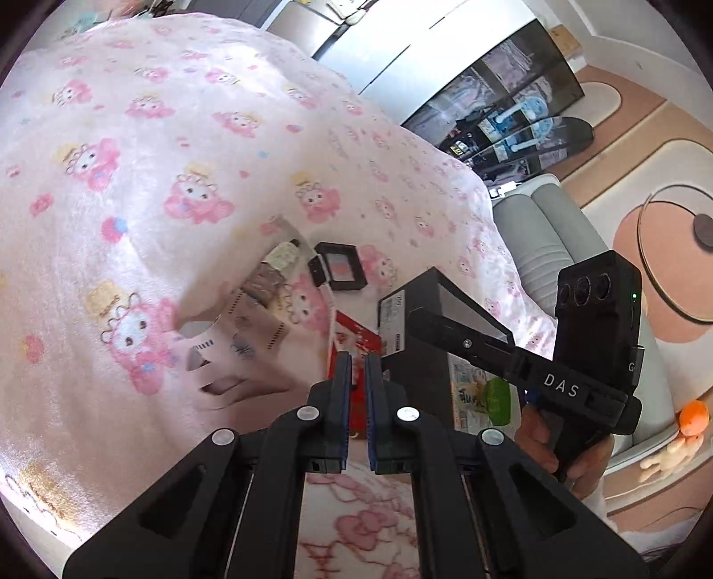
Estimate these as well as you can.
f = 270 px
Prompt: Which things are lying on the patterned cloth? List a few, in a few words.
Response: Small tube, square frame, dark box, crumpled pale item

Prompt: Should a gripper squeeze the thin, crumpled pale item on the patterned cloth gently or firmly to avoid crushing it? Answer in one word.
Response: Gently

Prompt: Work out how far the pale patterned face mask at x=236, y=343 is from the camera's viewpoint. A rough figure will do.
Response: About 10 inches

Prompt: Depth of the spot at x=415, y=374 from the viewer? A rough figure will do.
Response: About 12 inches

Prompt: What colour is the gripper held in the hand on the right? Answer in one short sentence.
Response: The gripper is black.

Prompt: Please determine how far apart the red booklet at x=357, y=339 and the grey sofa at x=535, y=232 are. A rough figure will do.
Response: About 52 inches

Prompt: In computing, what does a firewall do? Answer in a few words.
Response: Filters network traffic

